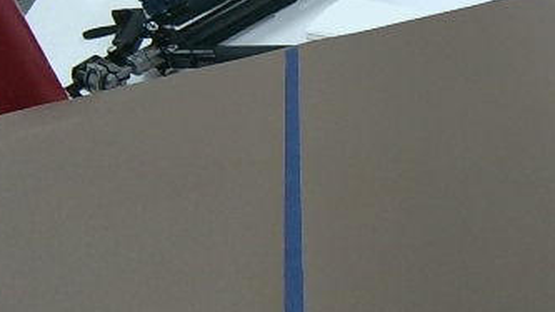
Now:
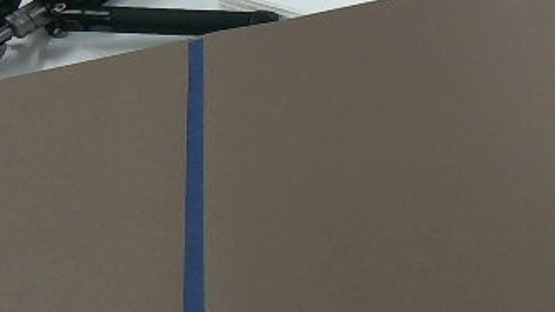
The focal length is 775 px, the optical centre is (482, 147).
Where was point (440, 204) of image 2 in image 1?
[502, 150]
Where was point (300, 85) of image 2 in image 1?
[380, 74]
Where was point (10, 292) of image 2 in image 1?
[139, 228]
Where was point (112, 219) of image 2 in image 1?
[223, 174]
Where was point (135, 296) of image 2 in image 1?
[243, 226]
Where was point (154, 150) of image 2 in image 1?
[257, 126]
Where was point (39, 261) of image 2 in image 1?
[162, 206]
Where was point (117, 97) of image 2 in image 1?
[226, 91]
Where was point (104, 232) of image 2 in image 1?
[216, 184]
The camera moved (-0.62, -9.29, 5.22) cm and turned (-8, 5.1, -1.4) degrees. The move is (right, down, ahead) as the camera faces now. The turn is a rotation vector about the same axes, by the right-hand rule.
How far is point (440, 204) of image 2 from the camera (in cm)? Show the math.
Same point in image 1: (502, 150)
Lens distortion: small
Without the rotation = (502, 150) rotated by (8, -5.1, 1.4) degrees = (434, 41)
Shift in y = 41 - 204 = -163 px
Pixels from centre = 41 - 147 = -106 px
Depth = (focal length · move down - pixels from centre · move ahead) / shift = (775 · (-9.29) - (-106) · 5.22) / (-163) = (-7199.75 - (-553.32)) / (-163) = -6646.43 / (-163) = 40.8 cm
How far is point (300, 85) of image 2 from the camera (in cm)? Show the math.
Same point in image 1: (380, 74)
Lens distortion: small
Without the rotation = (380, 74) rotated by (8, -5.1, 1.4) degrees = (309, -43)
Shift in y = -43 - 85 = -128 px
Pixels from centre = -43 - 147 = -190 px
Depth = (focal length · move down - pixels from centre · move ahead) / shift = (775 · (-9.29) - (-190) · 5.22) / (-128) = (-7199.75 - (-991.8)) / (-128) = -6207.95 / (-128) = 48.5 cm
